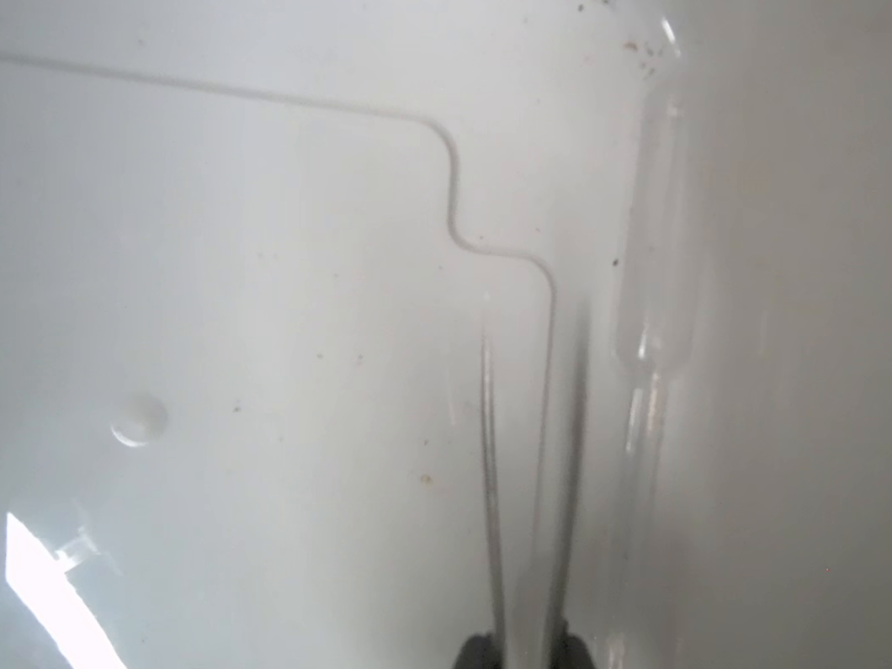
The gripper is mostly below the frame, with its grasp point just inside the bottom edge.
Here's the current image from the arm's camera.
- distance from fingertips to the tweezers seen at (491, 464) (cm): 3
